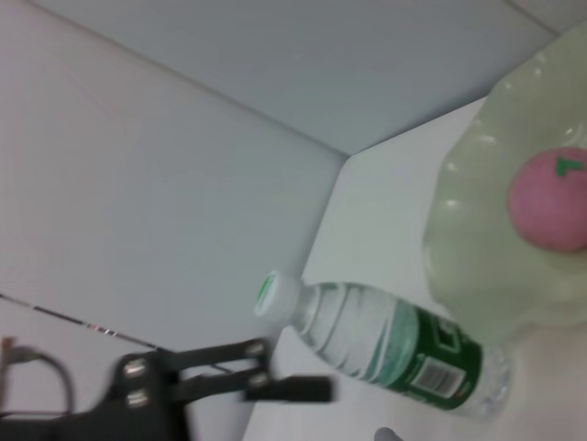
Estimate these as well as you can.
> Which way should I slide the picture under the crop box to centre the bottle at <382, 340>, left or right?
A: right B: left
B
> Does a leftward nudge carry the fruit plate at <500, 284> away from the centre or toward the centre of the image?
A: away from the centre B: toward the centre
B
